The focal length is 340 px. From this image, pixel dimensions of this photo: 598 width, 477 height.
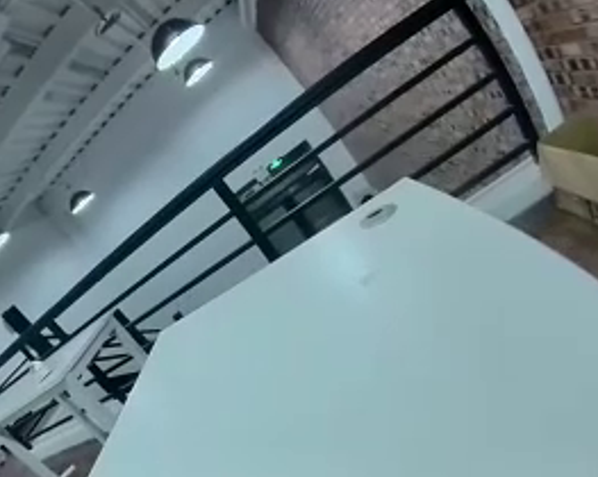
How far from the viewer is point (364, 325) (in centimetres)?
37.4

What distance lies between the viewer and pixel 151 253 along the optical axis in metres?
5.002

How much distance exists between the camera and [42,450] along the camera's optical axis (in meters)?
1.915

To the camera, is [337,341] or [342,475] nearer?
[342,475]

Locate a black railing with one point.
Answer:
(324, 155)

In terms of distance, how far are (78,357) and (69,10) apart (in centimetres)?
302.0

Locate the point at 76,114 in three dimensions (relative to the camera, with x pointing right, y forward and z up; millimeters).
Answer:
(-2864, 4148, 1913)

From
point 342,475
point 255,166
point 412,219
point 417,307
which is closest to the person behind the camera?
point 342,475

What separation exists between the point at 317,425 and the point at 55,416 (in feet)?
10.229

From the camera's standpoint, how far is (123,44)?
12.736ft

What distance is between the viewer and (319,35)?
144.03 inches

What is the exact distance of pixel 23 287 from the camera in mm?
3988

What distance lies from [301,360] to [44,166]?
5407 mm

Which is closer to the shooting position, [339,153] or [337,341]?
[337,341]

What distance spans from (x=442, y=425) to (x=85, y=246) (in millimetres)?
6235

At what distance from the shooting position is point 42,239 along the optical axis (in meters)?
4.703

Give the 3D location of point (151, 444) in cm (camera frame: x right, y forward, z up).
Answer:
(-17.1, 36.0, -26.2)

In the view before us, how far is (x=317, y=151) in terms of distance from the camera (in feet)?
5.293
